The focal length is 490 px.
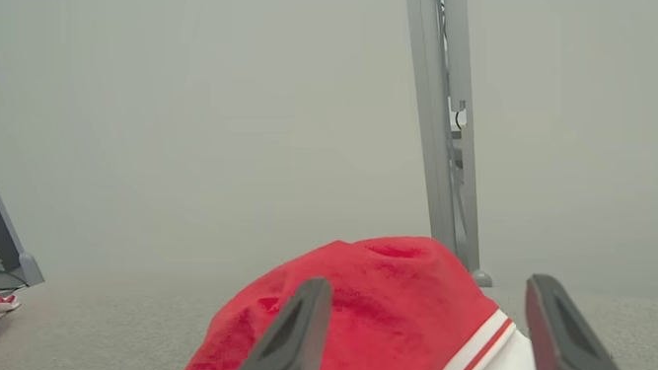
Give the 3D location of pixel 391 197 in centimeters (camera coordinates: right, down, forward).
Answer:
(9.3, 2.0, 74.0)

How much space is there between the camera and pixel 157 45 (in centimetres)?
83.5

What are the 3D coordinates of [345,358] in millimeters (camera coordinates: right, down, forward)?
(7, 80, 224)

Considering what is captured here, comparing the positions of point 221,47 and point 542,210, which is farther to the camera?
point 221,47

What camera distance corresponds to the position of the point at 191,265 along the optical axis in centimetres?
97.6

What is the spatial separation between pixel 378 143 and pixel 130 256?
23.56 inches

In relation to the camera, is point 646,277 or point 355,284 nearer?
point 355,284

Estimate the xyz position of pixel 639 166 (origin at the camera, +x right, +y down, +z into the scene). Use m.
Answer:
(0.389, -0.025, 0.565)

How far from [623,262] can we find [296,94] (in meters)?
0.53

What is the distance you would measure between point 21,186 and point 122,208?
0.868 feet

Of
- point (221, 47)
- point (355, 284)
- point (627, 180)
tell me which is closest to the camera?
point (355, 284)

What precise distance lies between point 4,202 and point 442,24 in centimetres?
100.8

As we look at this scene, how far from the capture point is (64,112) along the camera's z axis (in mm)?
982

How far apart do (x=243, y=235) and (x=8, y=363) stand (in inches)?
18.49

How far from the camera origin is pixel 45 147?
103.9cm

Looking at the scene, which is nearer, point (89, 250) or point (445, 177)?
point (445, 177)

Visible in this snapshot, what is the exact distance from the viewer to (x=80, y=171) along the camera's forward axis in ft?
3.35

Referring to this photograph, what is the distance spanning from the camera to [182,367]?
1.254ft

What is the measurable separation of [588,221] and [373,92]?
13.67 inches

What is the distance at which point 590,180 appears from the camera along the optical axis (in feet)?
1.97

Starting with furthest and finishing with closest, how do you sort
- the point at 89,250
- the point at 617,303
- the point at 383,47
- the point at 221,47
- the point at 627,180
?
the point at 89,250, the point at 221,47, the point at 383,47, the point at 627,180, the point at 617,303

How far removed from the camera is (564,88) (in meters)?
0.58

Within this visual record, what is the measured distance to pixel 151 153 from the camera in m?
0.92
